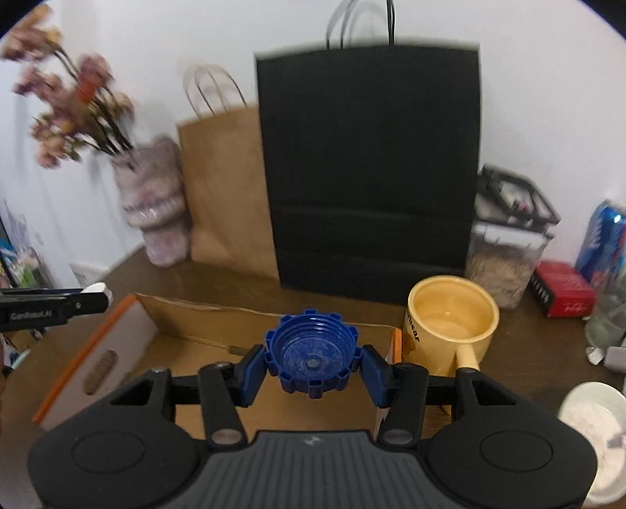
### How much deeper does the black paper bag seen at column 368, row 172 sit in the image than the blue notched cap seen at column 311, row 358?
about 16.3 cm

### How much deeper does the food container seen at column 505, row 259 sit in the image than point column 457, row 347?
about 7.7 cm

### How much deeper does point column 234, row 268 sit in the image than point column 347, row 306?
about 9.2 cm

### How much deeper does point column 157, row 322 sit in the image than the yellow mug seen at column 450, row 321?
about 5.6 cm

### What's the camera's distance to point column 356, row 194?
about 32.4 cm

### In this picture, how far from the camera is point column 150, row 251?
about 52.0 cm

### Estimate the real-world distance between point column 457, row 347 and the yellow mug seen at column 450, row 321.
about 8.2 cm

